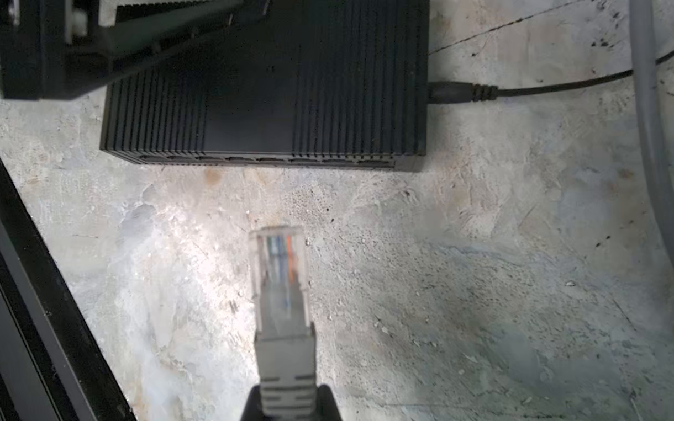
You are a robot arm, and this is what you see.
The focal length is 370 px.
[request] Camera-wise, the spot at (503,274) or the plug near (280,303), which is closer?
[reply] The nearer one is the plug near (280,303).
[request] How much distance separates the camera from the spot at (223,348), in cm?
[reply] The depth is 16.8 centimetres.
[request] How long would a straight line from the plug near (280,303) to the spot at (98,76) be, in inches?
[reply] Just about 3.2 inches.
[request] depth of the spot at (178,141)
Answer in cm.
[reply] The camera is 15.1 centimetres from the spot at (178,141).
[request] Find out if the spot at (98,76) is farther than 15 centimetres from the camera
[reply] nope
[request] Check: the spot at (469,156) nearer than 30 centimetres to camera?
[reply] yep
